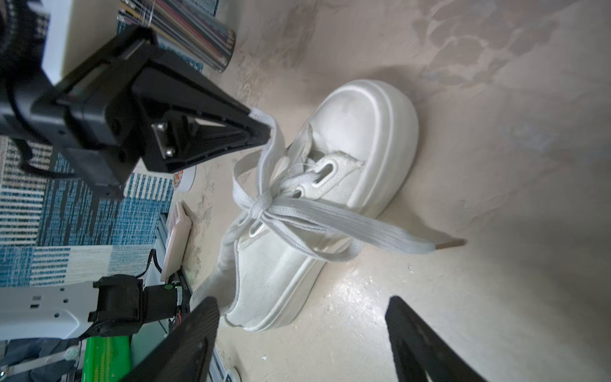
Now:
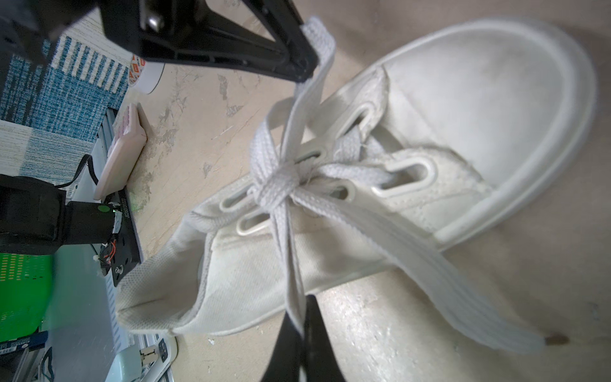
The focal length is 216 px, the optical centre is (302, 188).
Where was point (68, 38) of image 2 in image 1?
[132, 174]
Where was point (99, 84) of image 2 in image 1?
[154, 198]
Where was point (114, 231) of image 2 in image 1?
[178, 304]
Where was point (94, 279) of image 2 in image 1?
hidden
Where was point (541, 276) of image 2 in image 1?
[433, 197]
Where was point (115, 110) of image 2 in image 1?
[165, 213]
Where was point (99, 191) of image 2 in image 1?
[163, 275]
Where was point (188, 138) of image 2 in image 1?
[220, 209]
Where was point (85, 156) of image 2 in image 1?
[151, 251]
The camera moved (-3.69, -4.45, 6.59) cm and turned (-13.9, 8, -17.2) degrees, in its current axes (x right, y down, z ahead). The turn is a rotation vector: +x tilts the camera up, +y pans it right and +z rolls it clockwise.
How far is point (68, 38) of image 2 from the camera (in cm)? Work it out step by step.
Match in image 1: (132, 174)
Lens distortion: small, but non-square pixels can throw off triangulation
Depth: about 42.5 cm
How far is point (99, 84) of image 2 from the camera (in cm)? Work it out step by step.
Match in image 1: (154, 198)
Lens distortion: small, but non-square pixels can throw off triangulation
Depth: about 49.4 cm
